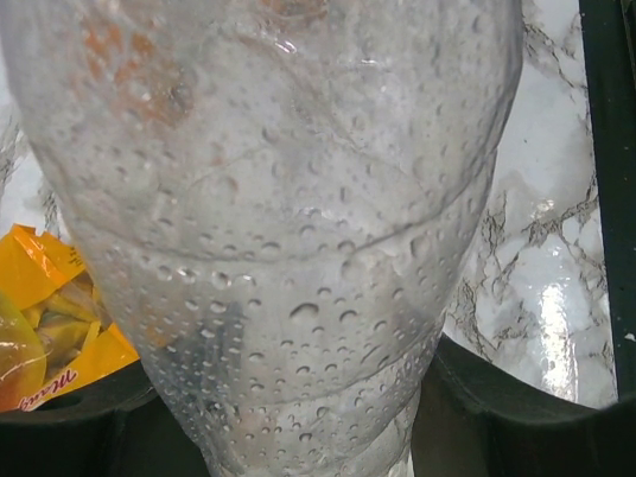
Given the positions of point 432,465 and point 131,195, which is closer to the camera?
point 131,195

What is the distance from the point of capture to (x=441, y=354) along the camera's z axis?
3.86 inches

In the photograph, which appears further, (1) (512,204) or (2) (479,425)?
(1) (512,204)

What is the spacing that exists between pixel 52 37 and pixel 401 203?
1.70 inches

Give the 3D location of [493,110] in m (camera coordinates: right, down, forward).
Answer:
(0.023, -0.017, 0.061)

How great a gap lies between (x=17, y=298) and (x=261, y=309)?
252 millimetres

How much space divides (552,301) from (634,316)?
0.143 feet

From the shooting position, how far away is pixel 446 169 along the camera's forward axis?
2.40 inches

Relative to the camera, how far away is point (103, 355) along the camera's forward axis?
23.0 cm

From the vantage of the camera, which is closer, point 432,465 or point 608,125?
point 432,465

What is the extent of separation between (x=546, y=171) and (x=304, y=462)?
0.27 meters

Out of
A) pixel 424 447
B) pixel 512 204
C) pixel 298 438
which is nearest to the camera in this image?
pixel 298 438

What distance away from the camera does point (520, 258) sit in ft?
0.88

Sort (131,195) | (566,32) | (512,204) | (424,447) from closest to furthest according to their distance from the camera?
(131,195), (424,447), (512,204), (566,32)

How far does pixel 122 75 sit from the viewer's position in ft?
0.17

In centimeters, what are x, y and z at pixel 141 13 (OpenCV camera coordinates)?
(-1.8, -2.4, 5.0)

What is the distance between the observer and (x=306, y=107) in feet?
0.18

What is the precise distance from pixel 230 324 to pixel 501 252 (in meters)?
0.24

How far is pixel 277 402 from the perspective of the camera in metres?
0.07

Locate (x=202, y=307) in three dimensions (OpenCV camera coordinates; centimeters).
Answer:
(-1.5, 0.9, 6.2)

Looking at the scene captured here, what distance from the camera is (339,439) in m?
0.09

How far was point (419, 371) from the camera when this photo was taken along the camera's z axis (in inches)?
3.45
